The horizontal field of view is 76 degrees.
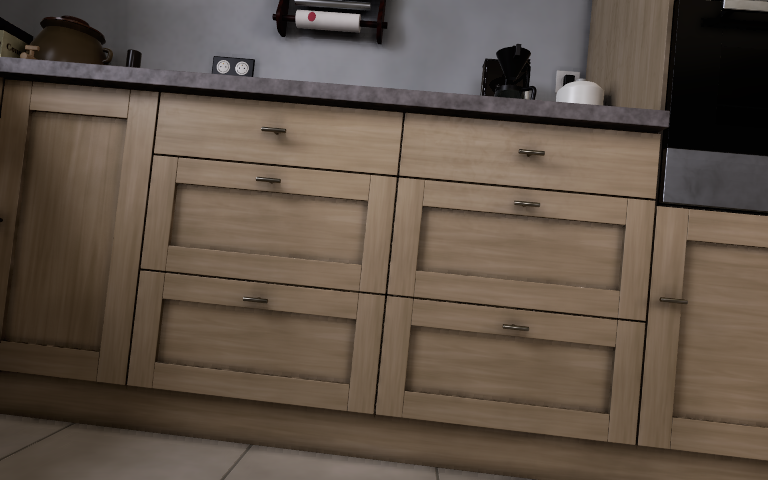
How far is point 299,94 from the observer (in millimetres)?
1191

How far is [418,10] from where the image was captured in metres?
1.829

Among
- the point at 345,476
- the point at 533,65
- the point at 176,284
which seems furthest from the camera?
the point at 533,65

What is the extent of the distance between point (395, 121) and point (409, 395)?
0.669m

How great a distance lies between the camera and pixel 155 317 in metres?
1.224

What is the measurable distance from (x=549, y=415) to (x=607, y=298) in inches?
12.23

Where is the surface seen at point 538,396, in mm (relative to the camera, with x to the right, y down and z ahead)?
(372, 377, 1181)

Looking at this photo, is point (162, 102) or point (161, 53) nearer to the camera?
point (162, 102)

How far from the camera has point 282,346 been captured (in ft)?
3.992

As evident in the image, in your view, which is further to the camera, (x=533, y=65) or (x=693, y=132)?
(x=533, y=65)

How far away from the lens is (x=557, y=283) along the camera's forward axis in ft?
3.900

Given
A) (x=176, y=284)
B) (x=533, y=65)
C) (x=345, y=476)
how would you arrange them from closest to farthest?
(x=345, y=476) → (x=176, y=284) → (x=533, y=65)

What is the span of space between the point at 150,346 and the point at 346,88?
0.800 meters

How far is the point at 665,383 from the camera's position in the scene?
1.156m

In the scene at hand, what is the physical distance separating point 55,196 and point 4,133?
0.685ft

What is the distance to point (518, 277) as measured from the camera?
119.4 cm

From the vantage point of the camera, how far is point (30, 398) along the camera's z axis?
1.268 meters

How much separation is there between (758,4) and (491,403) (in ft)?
3.650

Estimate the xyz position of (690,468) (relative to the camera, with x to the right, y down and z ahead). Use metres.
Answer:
(0.736, 0.549, 1.179)

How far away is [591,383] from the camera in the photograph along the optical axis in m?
1.176

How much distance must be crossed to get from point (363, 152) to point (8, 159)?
914 mm

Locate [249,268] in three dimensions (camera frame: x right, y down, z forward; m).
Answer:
(-0.333, 0.071, 1.216)
